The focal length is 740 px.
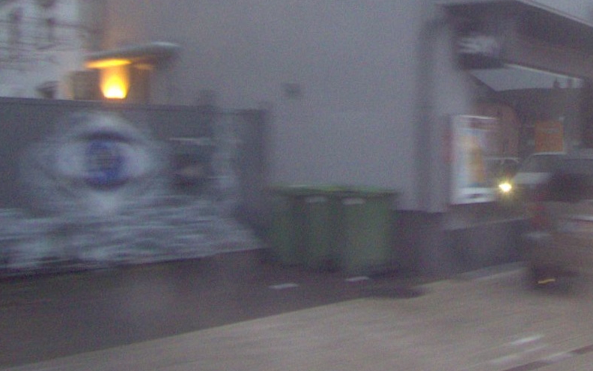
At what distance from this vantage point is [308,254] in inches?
389

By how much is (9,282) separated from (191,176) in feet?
8.19

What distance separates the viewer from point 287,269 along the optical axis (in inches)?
375

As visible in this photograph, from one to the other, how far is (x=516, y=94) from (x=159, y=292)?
41.9ft

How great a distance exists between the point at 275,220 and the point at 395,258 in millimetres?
1831

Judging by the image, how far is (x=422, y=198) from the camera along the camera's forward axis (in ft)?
29.8

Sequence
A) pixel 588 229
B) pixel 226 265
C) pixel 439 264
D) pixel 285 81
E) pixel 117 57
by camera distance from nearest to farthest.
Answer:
pixel 588 229
pixel 439 264
pixel 226 265
pixel 285 81
pixel 117 57

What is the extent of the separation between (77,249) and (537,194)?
5549 millimetres

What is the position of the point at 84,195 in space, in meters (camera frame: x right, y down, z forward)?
(-2.54, 0.11, 9.47)

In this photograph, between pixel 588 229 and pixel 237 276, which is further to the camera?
pixel 237 276

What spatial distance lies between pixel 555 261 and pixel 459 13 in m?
3.16

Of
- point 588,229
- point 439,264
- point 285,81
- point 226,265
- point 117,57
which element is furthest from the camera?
point 117,57

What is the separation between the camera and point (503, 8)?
865 centimetres

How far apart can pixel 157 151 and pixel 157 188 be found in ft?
1.50

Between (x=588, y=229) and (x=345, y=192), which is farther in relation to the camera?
(x=345, y=192)

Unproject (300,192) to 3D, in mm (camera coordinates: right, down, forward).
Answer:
(75, 79, 9696)

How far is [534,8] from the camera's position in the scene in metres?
8.54

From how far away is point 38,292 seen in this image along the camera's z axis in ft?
28.0

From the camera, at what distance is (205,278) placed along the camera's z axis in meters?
9.02

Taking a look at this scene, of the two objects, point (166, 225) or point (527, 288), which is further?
point (166, 225)

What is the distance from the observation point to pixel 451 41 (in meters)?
8.80

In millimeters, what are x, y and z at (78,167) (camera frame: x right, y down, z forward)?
(-2608, -215, 9465)

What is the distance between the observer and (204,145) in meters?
10.4
